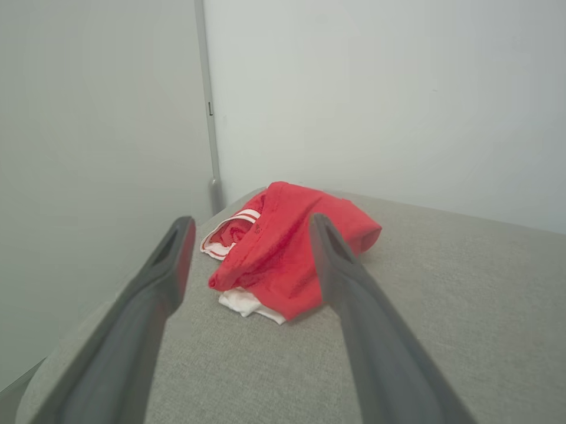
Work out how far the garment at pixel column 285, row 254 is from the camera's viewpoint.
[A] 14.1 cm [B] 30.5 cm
B
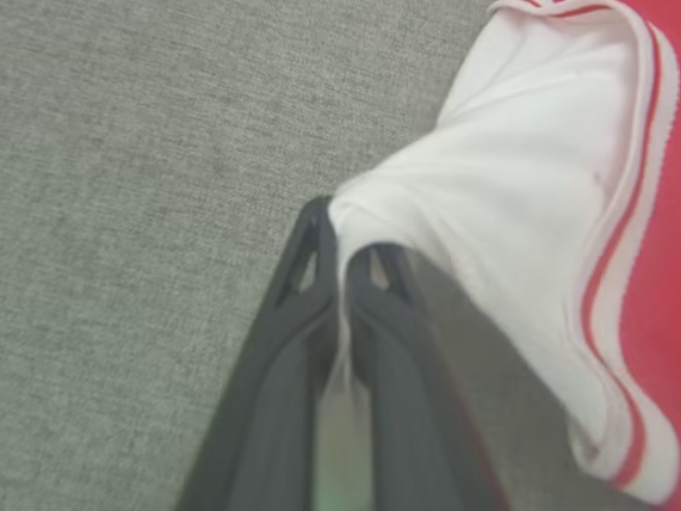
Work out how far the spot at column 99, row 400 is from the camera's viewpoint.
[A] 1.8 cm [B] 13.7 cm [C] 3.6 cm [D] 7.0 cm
B
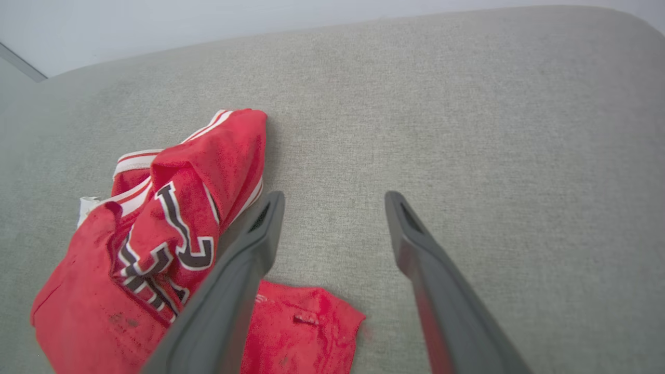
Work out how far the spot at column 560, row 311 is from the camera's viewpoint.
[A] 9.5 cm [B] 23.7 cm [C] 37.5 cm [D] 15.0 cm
D
